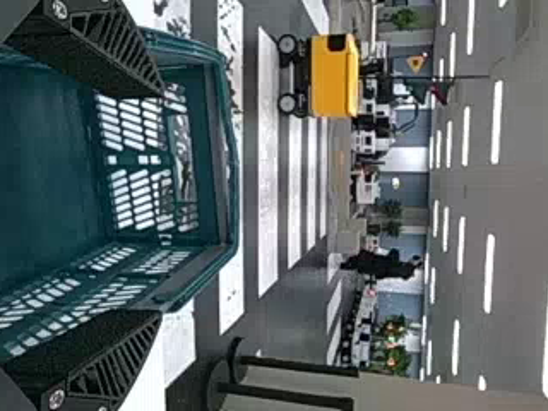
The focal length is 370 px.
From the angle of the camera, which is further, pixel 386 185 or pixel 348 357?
pixel 386 185

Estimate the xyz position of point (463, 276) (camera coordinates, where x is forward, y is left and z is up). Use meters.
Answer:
(7.461, -3.952, -1.487)

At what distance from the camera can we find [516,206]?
15.052 feet

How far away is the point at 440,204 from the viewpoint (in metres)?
10.907

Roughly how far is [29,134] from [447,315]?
9974mm

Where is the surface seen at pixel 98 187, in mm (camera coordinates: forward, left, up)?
(415, 189, 20)

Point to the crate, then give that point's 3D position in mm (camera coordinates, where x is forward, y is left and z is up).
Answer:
[225,154], at (379, 48, 51)

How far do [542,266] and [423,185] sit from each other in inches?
393.09

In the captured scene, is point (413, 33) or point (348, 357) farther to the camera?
point (413, 33)

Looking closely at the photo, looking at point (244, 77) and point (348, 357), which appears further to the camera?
point (348, 357)

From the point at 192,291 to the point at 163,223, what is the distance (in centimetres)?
11.6

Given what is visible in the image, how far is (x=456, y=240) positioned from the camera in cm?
834.6

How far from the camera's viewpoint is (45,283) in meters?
0.342

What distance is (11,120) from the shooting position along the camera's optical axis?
0.320m

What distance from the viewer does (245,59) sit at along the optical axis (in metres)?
2.748

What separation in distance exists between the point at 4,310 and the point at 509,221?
222.95 inches

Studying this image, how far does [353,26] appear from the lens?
800.6cm

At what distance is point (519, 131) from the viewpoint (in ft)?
14.912
